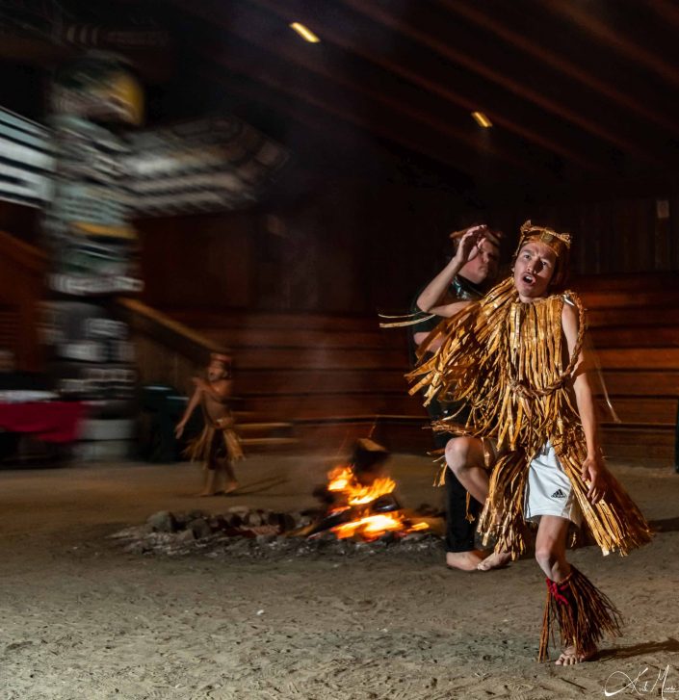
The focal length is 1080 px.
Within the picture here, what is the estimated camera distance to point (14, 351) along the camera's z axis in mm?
14898

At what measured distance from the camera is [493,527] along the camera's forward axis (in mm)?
4590

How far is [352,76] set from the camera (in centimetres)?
1440

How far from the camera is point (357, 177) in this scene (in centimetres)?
1728

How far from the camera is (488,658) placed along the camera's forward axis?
430 cm

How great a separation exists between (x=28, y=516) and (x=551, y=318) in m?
5.60

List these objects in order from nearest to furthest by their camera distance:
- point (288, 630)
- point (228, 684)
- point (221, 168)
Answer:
point (228, 684) → point (288, 630) → point (221, 168)

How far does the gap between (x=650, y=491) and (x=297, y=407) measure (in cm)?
657

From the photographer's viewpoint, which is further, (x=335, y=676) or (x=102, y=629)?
(x=102, y=629)

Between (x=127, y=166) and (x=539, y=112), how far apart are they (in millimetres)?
5688

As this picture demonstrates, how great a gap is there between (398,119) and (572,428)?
11614mm

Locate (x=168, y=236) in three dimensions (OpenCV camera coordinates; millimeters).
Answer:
(-2656, -1761, 16656)

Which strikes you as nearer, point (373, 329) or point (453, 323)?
point (453, 323)

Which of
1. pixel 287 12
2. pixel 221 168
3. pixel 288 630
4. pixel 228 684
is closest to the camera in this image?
pixel 228 684

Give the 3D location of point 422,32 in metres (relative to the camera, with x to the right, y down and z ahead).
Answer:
(0.96, -3.68, 12.46)

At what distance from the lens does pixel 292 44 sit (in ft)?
45.4

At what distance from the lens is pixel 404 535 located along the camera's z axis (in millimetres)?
6980

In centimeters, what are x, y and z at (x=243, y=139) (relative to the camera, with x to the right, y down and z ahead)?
(-144, -315, 1608)

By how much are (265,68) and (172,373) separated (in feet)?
14.4

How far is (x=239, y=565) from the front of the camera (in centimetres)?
642

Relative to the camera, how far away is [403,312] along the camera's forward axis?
17.0 metres

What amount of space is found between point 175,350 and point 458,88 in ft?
16.9

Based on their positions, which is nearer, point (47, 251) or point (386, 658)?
point (386, 658)
